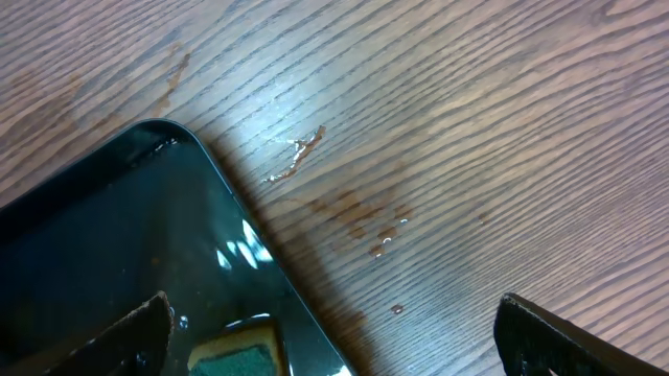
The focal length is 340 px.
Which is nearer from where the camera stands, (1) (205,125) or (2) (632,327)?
(1) (205,125)

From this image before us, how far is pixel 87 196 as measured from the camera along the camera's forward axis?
206mm

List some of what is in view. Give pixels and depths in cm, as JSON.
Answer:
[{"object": "sponge", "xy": [235, 356], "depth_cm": 19.7}, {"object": "black tray", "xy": [106, 230], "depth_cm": 21.1}]

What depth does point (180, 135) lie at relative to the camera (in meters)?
0.20

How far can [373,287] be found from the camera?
0.746 feet

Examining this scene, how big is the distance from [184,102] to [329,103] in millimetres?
90

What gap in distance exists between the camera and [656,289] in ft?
0.78

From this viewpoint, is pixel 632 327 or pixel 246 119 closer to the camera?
pixel 246 119

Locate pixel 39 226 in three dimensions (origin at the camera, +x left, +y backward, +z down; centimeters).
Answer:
(18.0, -20.7, 2.4)

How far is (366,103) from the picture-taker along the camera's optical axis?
0.21 meters

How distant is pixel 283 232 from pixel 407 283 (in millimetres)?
90

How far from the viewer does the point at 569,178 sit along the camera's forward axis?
0.23 m

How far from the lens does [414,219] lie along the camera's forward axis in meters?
0.22

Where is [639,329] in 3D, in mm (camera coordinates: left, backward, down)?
(-220, -241, 102)

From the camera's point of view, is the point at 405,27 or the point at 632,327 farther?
the point at 632,327

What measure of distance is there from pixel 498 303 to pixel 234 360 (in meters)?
0.18

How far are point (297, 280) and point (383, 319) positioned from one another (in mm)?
64

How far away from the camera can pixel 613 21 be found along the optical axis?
0.22m
